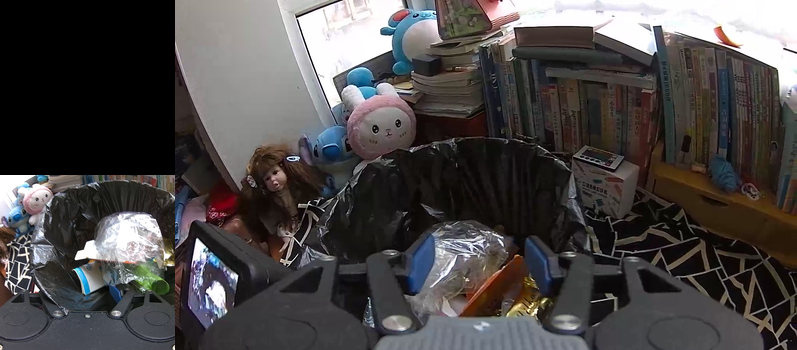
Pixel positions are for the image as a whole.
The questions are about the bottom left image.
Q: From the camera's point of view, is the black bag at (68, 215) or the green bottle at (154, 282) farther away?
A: The black bag sits farther back.
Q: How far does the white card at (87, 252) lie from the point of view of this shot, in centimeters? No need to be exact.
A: Depth: 19 centimeters.
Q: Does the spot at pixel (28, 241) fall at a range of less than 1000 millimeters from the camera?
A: yes
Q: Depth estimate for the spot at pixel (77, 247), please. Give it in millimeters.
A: Somewhere near 263 millimeters.
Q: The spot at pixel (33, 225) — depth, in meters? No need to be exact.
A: About 0.48 meters.
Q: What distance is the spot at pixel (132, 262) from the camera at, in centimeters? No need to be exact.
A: About 10 centimeters.
